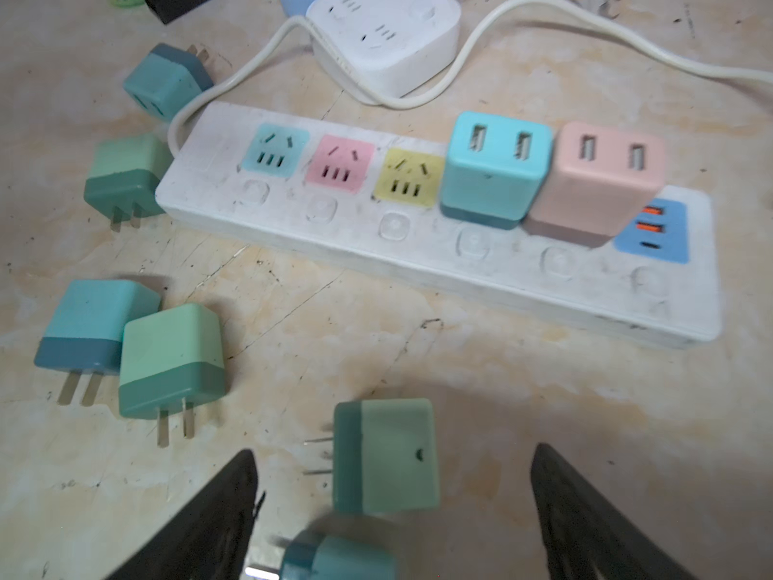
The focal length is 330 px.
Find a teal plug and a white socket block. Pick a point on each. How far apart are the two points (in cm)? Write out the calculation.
Teal plug: pixel (170, 77), depth ~ 23.4 cm
White socket block: pixel (644, 299), depth ~ 15.1 cm
Offset across the image ~ 31.3 cm
Depth offset = 23.4 - 15.1 = 8.3 cm
Straight-line distance = sqrt(offset across the image**2 + depth offset**2) = sqrt(31.3**2 + 8.3**2) = 32.4 cm
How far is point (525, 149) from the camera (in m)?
0.13
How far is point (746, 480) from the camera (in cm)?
14.8
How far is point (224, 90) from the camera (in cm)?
26.0
